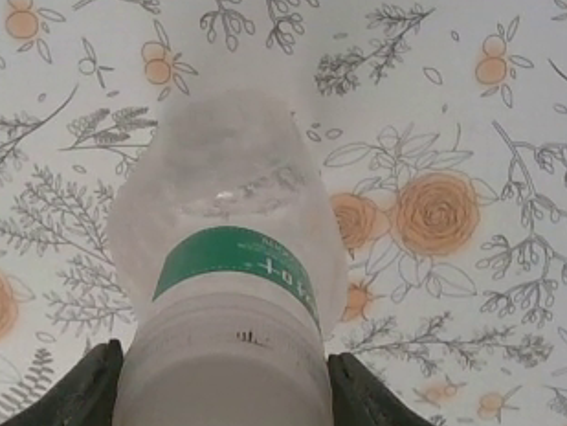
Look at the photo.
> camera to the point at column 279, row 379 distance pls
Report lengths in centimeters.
12.1 cm
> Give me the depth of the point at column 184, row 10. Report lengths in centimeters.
29.7 cm
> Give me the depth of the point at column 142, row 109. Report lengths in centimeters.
30.7 cm
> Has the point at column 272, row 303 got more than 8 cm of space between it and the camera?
yes
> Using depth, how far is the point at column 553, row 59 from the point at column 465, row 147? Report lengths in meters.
0.050 m
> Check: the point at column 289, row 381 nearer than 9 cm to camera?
no
